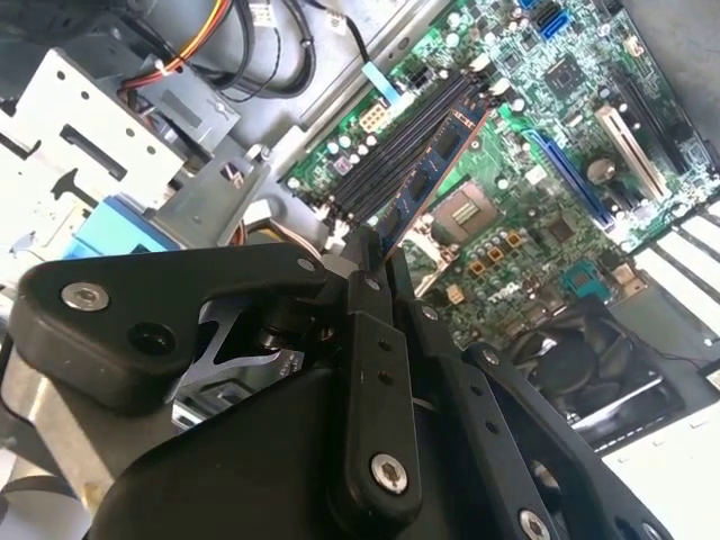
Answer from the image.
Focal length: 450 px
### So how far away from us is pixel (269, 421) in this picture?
roughly 2.8 inches

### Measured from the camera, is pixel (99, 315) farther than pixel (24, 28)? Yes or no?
no

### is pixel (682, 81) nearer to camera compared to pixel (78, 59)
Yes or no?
no

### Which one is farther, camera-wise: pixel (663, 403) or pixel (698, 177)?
pixel (698, 177)

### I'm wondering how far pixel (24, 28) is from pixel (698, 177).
roughly 17.1 inches

